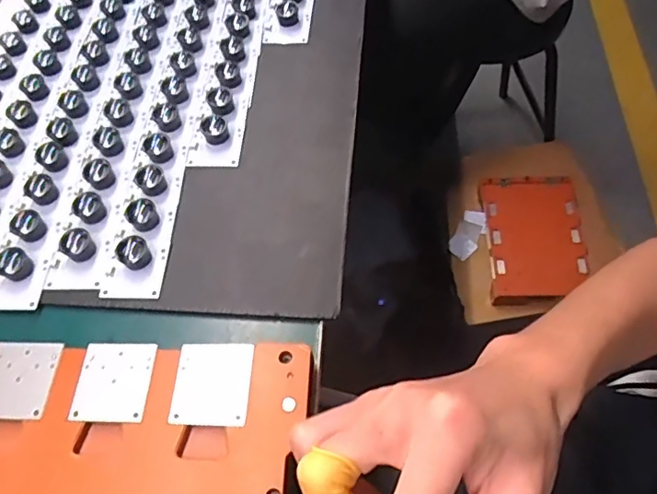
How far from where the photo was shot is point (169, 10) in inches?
21.76

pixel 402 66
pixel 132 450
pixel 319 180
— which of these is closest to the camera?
pixel 132 450

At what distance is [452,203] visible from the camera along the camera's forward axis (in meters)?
1.081

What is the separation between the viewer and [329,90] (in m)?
0.485

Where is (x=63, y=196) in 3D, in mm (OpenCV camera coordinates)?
(-211, -40, 435)

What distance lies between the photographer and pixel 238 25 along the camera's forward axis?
0.508 metres

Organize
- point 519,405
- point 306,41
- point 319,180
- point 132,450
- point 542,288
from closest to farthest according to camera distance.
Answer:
1. point 519,405
2. point 132,450
3. point 319,180
4. point 306,41
5. point 542,288

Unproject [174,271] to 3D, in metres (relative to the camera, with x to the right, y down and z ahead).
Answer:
(-0.112, 0.018, 0.398)

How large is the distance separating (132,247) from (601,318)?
312mm

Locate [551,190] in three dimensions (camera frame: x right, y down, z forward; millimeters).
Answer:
(417, -106, 1023)

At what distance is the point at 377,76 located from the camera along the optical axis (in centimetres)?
109.6

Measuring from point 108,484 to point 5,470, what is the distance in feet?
0.198

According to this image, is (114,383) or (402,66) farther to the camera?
(402,66)

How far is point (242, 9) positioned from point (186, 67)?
0.086 metres

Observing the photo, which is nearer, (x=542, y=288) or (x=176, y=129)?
(x=176, y=129)

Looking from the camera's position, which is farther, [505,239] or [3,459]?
[505,239]

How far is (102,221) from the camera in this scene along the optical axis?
41.9 centimetres

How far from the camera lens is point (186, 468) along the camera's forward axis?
0.980 feet

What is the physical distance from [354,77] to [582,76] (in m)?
1.179

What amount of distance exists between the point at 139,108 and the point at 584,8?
1.027m

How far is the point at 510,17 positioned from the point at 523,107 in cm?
55.0

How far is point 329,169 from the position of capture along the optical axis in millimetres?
437

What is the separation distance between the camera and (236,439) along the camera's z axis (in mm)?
305
